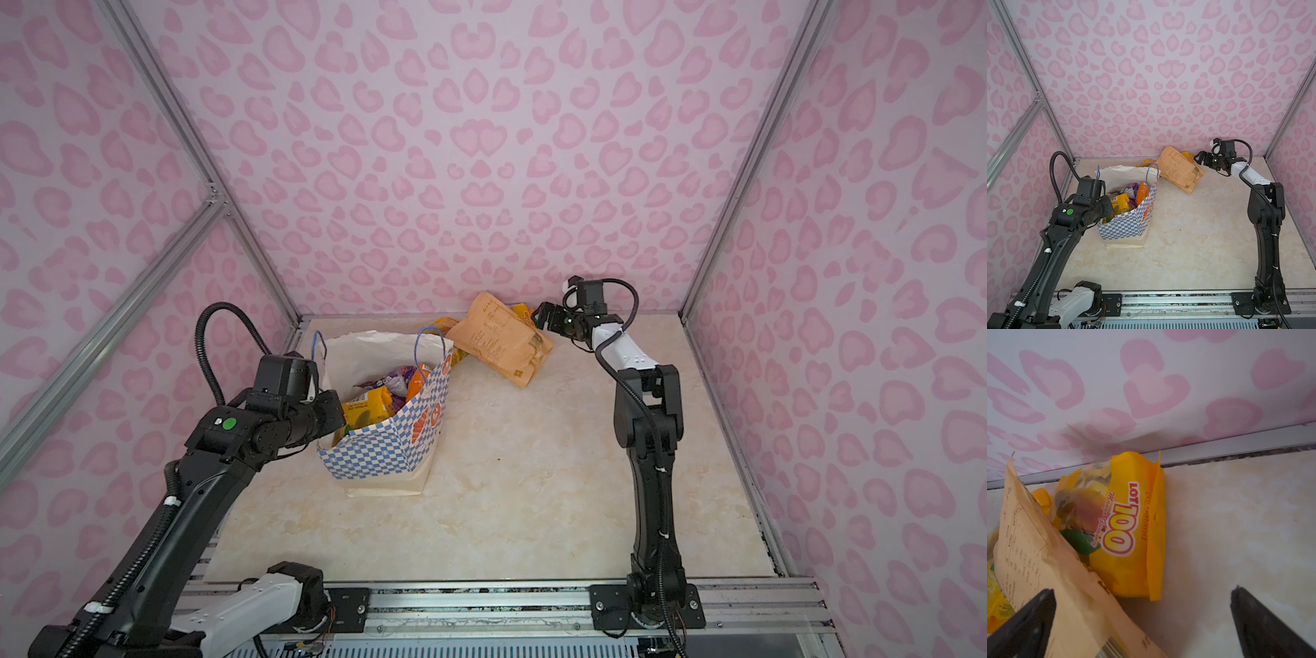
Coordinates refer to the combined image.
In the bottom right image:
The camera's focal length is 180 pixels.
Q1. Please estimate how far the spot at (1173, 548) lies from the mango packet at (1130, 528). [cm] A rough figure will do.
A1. Looks like 6cm.

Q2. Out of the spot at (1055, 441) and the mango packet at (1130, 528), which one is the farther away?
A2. My answer is the spot at (1055, 441).

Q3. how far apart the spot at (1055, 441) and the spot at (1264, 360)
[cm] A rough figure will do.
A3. Just about 28cm.

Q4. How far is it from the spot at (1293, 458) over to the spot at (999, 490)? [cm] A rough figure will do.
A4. approx 61cm

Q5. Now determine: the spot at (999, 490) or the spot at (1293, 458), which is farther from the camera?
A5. That's the spot at (999, 490).

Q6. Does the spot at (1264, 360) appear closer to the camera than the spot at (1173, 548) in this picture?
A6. yes

